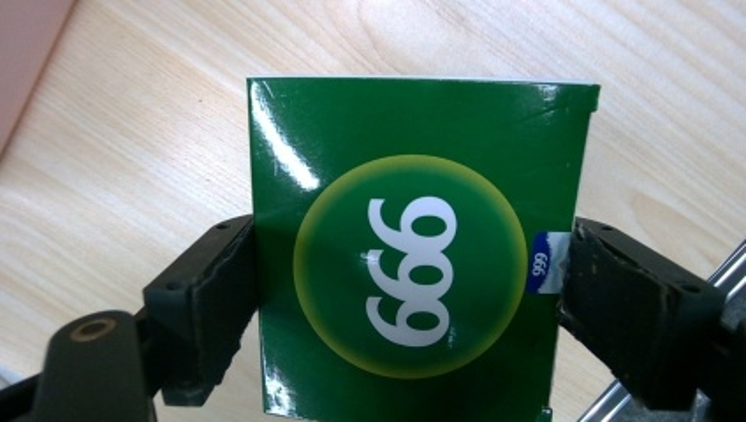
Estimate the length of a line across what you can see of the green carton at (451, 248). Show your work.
True size ~ 6.9 cm
Edge pixels: (257, 248), (558, 248)
Apparent size = 558 - 257 = 301 px
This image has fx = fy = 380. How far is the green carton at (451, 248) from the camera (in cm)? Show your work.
Distance = focal length * true size / apparent size = 380 * 6.9 / 301 = 8.7 cm
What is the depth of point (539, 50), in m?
0.163
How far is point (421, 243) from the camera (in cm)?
8.6
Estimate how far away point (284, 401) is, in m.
0.099
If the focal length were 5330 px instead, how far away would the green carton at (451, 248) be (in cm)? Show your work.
Distance = focal length * true size / apparent size = 5330 * 6.9 / 301 = 122.2 cm
